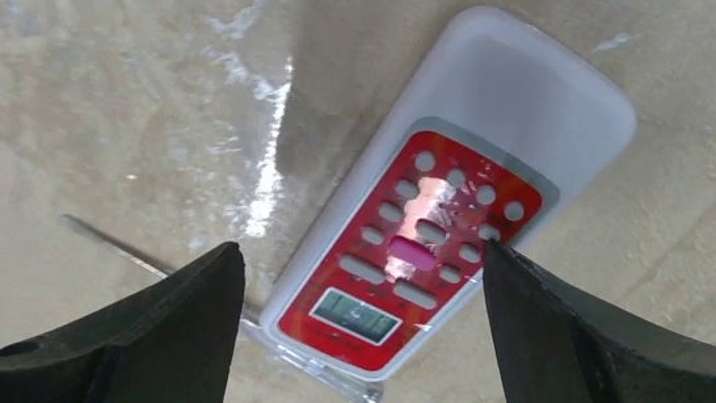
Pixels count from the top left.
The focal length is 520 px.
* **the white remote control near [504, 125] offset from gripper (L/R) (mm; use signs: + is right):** 34
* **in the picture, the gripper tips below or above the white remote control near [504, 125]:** below
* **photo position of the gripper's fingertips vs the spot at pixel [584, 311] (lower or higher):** higher
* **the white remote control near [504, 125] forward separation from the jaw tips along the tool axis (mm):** 11
